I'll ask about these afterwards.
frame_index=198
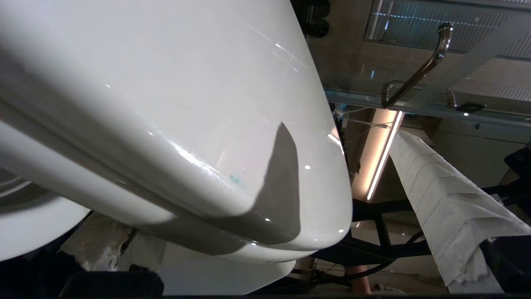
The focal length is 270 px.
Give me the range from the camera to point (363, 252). 38.8 centimetres
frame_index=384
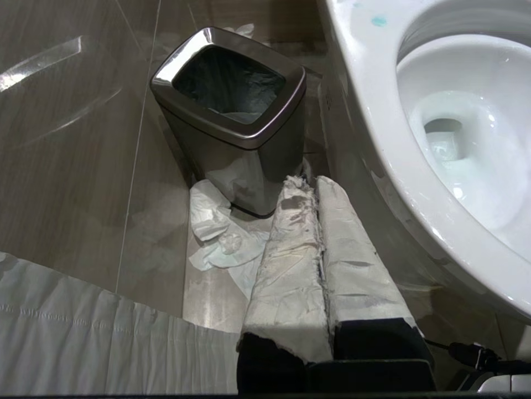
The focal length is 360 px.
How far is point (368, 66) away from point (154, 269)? 42.8 centimetres
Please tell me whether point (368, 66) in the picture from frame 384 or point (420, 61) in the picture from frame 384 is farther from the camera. point (420, 61) in the picture from frame 384
